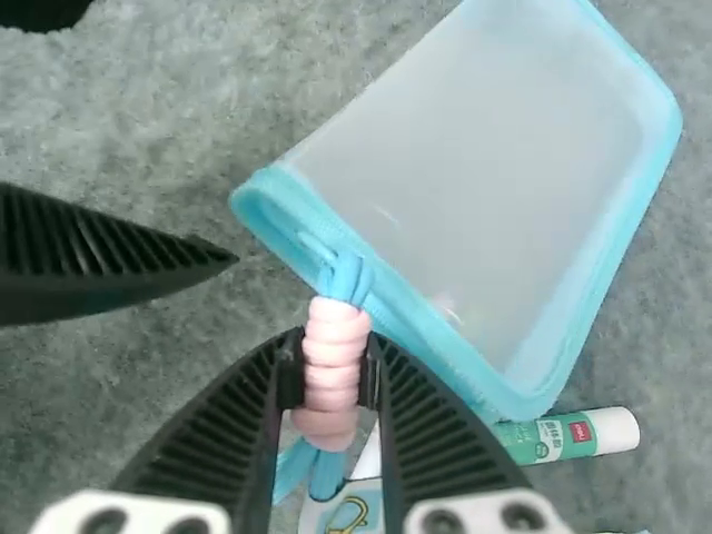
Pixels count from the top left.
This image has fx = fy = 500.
(1) How far back from the lens is point (68, 86) in metres? Answer in a sentence.
Solution: Seen from the camera, point (68, 86) lies at a depth of 0.233m.
(2) Find out if point (227, 201) is farther than 0.5m from the camera
Solution: no
(3) Find the distance between point (27, 83) and the camera. Give it in metres. Answer in a sentence.
Solution: Point (27, 83) has a depth from the camera of 0.231m.
(4) In the actual world, point (511, 468) is how far from point (693, 292) in metres? Answer in a sentence.
Solution: The direct distance between point (511, 468) and point (693, 292) works out to 0.233m.
(5) What's the range from the camera to point (170, 492) in metres? Answer in a sentence.
Solution: Relative to the camera, point (170, 492) sits at a depth of 0.079m.
(6) Measure the straight-line distance from point (669, 124) to point (227, 201). Give it in metres. Tell me briefly.
Solution: Straight-line distance, point (669, 124) to point (227, 201): 0.236m.
